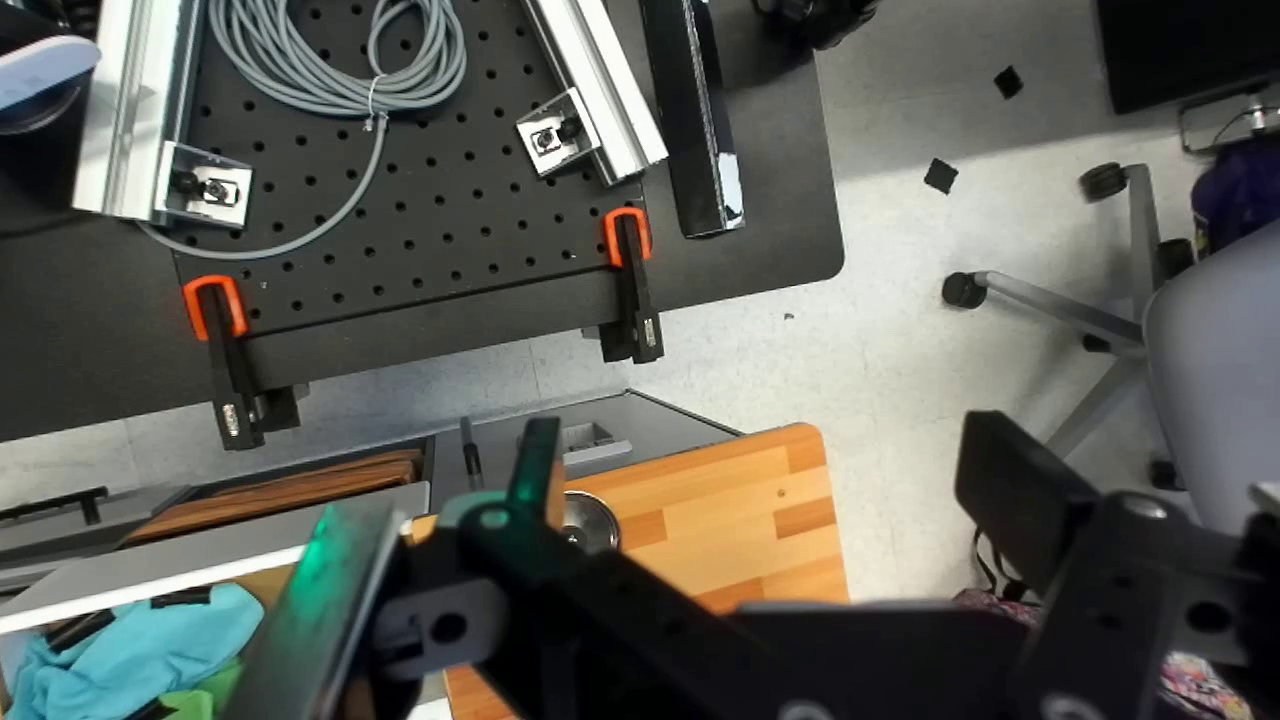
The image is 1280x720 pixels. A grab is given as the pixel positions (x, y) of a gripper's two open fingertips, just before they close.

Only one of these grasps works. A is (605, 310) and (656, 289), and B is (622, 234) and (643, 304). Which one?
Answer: A

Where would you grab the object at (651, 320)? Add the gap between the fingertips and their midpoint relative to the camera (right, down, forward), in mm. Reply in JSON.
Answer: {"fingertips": [[600, 285], [664, 254]], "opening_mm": 50, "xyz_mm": [-4, -63, 506]}

